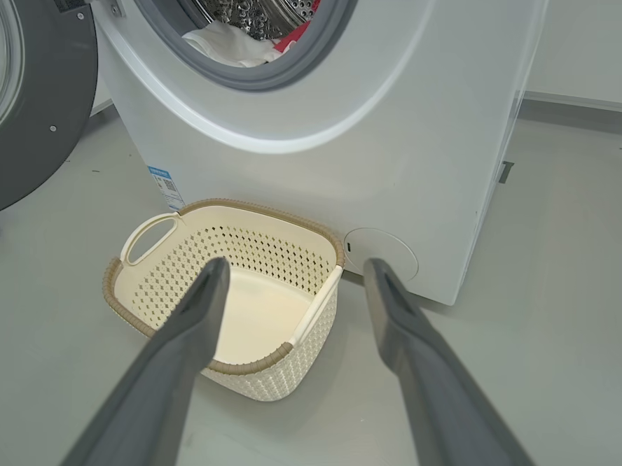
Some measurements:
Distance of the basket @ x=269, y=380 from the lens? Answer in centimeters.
40.4 cm
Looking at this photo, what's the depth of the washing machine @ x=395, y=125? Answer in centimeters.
38.4 cm
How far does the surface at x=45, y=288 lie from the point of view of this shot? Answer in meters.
0.657 m
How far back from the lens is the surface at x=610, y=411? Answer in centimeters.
42.5 cm
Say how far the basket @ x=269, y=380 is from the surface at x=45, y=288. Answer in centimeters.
55.7 cm
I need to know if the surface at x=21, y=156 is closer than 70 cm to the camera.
yes
